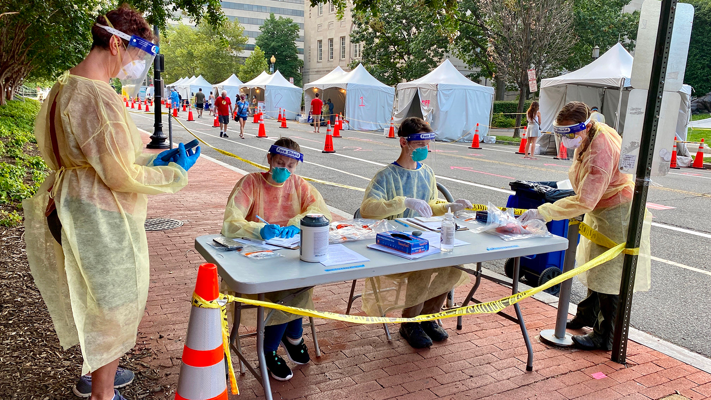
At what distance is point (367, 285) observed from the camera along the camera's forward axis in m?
3.99

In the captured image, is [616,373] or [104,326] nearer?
[104,326]

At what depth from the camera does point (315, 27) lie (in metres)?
64.8

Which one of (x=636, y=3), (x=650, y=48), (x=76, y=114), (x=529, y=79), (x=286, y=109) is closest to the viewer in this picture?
(x=76, y=114)

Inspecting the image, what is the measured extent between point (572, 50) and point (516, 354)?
3337 centimetres

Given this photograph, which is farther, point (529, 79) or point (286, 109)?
point (286, 109)

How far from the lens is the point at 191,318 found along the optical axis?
2221 millimetres

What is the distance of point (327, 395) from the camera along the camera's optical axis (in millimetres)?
3180

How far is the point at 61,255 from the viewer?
271 cm

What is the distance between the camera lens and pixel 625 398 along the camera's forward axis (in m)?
3.25

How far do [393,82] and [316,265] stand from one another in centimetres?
3996

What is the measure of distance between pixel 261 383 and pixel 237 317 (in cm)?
39

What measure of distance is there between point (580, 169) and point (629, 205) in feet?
1.41

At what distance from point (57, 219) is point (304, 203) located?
1.62 m

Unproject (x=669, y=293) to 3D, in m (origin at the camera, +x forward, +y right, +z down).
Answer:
(5.32, 3.19, 0.95)

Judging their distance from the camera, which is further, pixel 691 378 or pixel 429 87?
pixel 429 87

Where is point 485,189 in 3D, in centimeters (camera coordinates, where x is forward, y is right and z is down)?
(1079, 269, -22)

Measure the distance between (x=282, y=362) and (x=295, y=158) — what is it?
4.41 feet

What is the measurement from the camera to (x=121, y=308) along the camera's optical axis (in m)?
2.68

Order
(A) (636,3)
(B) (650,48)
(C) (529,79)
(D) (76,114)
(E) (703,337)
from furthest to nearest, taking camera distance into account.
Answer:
(A) (636,3) > (C) (529,79) > (E) (703,337) > (B) (650,48) > (D) (76,114)

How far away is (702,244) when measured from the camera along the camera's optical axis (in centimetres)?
716

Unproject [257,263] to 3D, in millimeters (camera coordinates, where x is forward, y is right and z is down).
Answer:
(2783, -519, 339)

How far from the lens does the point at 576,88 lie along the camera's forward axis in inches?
760
